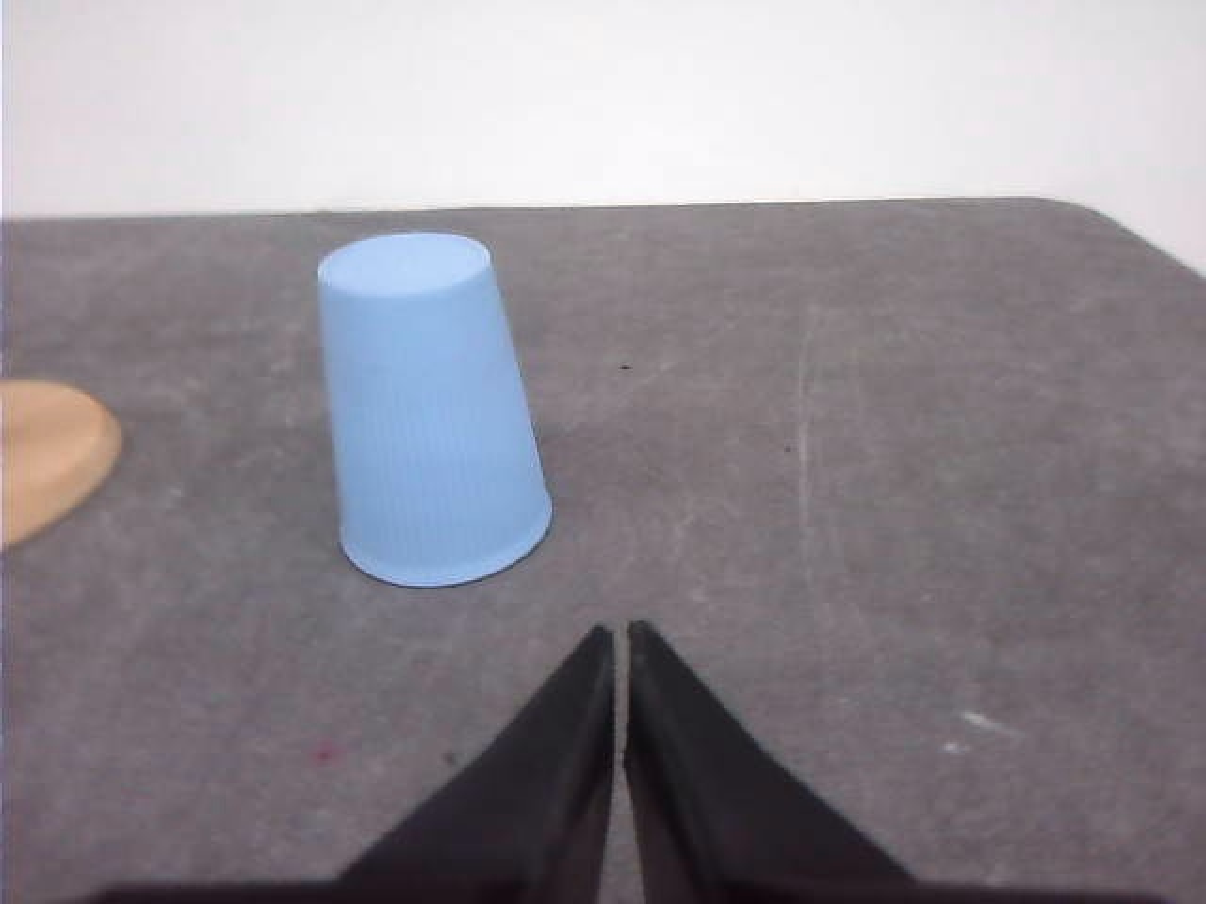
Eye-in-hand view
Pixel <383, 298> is 106 millimetres above the table.
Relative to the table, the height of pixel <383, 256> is 108 millimetres.
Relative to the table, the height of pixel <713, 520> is 0 millimetres.
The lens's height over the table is 208 millimetres.
